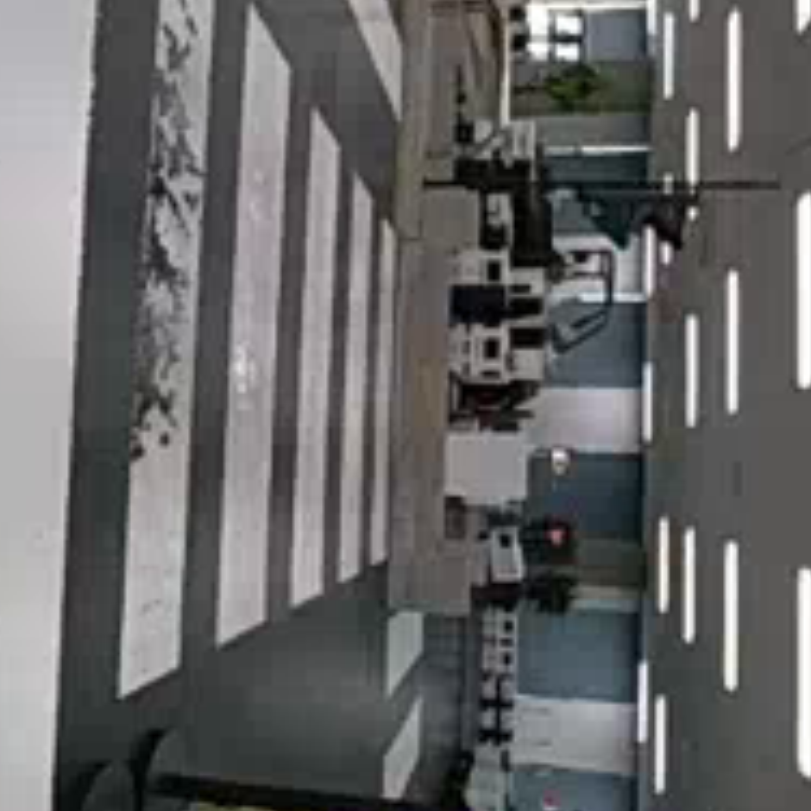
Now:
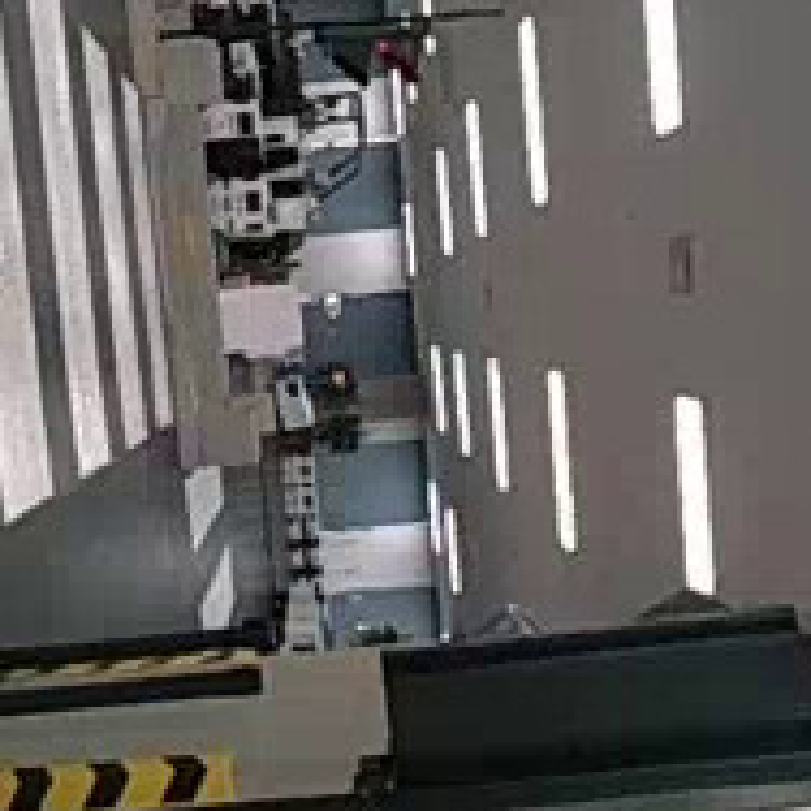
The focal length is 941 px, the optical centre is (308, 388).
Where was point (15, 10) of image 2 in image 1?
[298, 158]
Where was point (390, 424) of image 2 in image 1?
[604, 592]
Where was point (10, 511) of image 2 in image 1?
[224, 632]
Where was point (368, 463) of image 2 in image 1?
[575, 629]
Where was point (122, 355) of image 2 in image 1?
[347, 488]
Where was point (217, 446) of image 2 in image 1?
[424, 590]
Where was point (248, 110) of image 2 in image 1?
[498, 258]
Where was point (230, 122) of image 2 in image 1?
[479, 269]
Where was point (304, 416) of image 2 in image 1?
[513, 569]
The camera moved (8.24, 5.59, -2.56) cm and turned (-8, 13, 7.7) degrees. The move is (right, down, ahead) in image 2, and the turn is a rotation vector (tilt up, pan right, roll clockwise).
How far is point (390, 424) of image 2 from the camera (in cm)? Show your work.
In image 1: (604, 592)
Lens distortion: small
Without the rotation = (604, 592) rotated by (8, -13, -7.7) degrees = (393, 427)
Shift in x = 393 − 390 = 3 px, too small to triangulate
Depth ≈ 1353.5 cm
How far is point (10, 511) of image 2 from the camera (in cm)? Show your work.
In image 1: (224, 632)
Lens distortion: small
Without the rotation = (224, 632) rotated by (8, -13, -7.7) degrees = (32, 527)
Shift in x = 32 − 10 = 22 px
Pixels from centre = 32 − 308 = -276 px
Depth = (focal length × move right − pixels from centre × move ahead) / shift = (941 × 8.24 − (-276) × (-2.56)) / 22 = (7753.84 − 706.56) / 22 = 7047.28 / 22 = 320.3 cm
